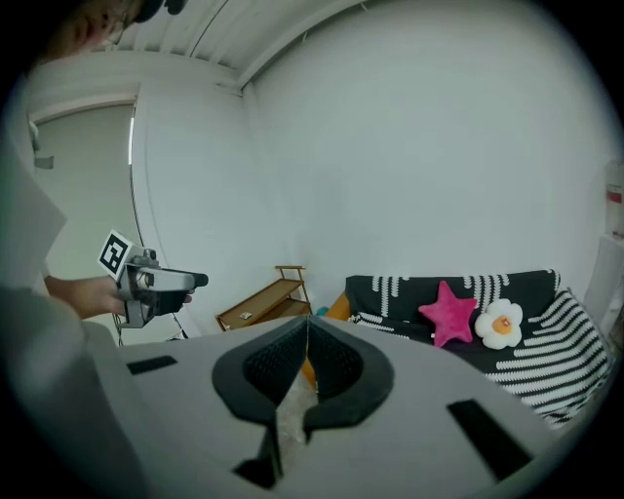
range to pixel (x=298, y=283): 1.21 m
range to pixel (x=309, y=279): 1.40 m
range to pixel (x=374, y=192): 0.88 m
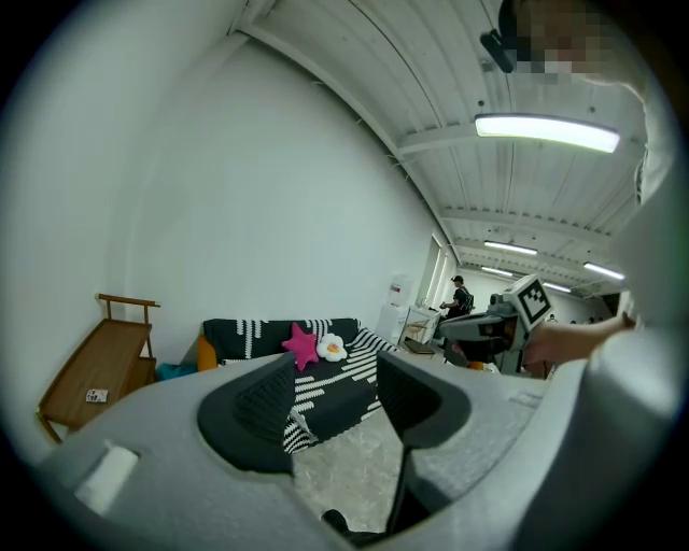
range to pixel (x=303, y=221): 1.30 m
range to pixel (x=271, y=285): 1.20 m
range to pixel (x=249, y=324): 1.08 m
